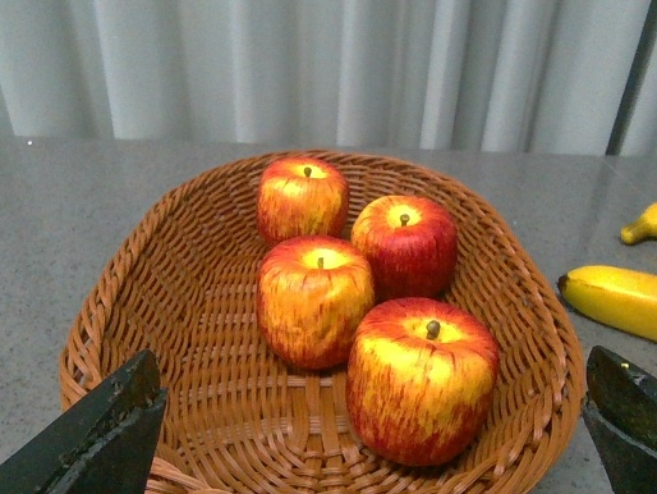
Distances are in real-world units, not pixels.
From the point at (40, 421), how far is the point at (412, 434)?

19.9 cm

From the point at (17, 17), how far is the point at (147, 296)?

50.4 cm

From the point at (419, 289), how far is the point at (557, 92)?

46.9 cm

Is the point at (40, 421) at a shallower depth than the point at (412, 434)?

no

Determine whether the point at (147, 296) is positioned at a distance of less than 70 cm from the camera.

yes

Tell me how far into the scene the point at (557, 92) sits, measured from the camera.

65.6 cm

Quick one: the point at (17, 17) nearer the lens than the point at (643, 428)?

no

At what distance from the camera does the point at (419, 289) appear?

31.8 cm

